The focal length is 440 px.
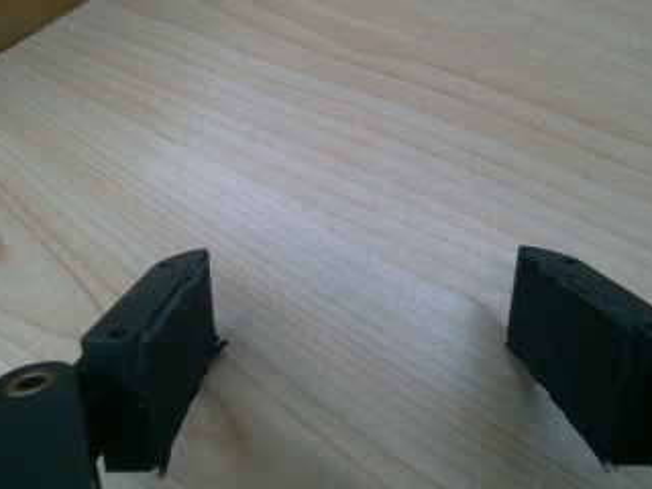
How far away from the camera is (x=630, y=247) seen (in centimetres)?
11.5

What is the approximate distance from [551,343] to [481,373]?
2.7 centimetres

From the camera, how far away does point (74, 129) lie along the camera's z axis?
13.7 cm

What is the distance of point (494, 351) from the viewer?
0.101 metres

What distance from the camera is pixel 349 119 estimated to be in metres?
0.139

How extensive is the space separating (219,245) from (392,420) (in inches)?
2.38

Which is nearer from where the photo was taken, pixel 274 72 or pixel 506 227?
pixel 506 227

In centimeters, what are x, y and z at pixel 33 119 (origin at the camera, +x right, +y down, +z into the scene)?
(-9.3, -4.0, 13.9)

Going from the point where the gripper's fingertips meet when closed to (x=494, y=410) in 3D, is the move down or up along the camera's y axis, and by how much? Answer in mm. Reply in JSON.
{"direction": "down", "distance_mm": 29}

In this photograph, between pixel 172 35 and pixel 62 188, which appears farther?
pixel 172 35

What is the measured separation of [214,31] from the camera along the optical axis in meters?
0.162

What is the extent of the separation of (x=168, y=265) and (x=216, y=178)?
5.2 cm

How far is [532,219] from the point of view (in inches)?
4.71

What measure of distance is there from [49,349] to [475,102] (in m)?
0.138

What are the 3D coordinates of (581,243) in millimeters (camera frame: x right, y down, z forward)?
(67, 0, 115)

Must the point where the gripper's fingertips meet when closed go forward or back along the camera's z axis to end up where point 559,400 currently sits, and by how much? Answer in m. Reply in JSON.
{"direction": "back", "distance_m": 0.039}

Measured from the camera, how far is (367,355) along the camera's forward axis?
0.101 m

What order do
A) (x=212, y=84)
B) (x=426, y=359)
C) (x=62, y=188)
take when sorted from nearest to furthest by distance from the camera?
1. (x=426, y=359)
2. (x=62, y=188)
3. (x=212, y=84)

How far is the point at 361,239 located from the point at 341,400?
0.041 meters

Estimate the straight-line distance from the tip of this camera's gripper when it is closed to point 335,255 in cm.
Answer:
0.7

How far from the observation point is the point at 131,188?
0.126m

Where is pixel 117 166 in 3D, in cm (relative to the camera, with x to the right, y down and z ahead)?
(-6.1, -2.3, 13.0)

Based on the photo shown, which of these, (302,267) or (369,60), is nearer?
(302,267)

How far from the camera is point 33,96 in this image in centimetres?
14.5

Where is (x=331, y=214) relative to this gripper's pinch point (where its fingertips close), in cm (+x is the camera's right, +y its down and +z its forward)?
(-0.7, -1.5, 0.8)

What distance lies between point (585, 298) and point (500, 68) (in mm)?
110

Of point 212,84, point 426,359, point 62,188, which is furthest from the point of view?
point 212,84
